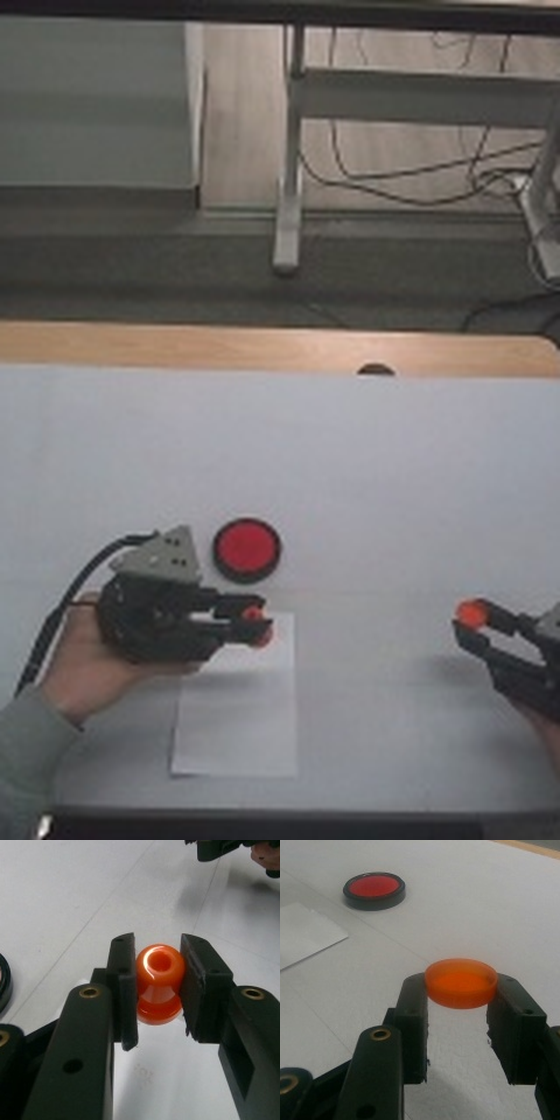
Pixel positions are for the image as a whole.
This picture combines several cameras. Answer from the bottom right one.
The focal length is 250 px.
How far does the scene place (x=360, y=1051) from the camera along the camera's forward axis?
0.063 metres

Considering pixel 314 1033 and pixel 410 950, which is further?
pixel 410 950

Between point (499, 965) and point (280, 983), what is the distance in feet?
0.568

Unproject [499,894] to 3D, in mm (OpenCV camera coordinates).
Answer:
(94, -100, 291)

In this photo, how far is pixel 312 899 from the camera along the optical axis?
0.966 ft

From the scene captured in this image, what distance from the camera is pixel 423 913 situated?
265 mm

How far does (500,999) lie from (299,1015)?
146mm

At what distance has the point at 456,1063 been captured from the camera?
14.8 centimetres

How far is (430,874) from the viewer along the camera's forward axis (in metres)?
0.333

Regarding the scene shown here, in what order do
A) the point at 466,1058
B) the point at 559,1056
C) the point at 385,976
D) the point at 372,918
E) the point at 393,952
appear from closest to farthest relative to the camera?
the point at 559,1056, the point at 466,1058, the point at 385,976, the point at 393,952, the point at 372,918

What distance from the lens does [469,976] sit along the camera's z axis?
0.105m

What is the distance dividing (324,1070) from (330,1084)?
0.092 m

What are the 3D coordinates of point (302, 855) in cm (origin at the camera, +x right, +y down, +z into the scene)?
(-17.4, -18.5, 38.7)

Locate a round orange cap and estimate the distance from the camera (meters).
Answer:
[461, 983], 0.102 meters

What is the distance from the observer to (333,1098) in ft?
0.211

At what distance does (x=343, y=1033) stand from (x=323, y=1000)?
35 millimetres

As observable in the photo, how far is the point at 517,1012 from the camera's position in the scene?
0.235 ft

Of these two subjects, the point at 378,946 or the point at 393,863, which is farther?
the point at 393,863
